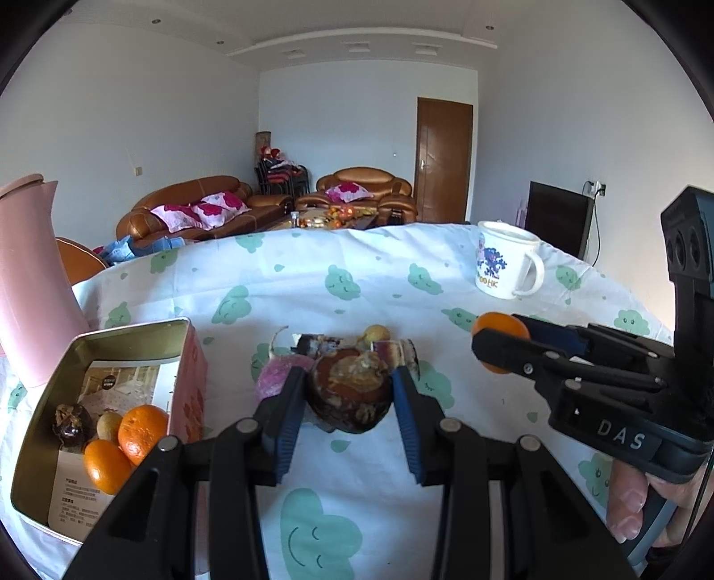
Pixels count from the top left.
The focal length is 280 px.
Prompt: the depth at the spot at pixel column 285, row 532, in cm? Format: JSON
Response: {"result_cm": 10.9}

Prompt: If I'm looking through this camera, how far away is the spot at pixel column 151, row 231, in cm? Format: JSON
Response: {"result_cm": 182.1}

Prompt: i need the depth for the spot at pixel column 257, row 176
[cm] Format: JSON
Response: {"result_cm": 371.9}

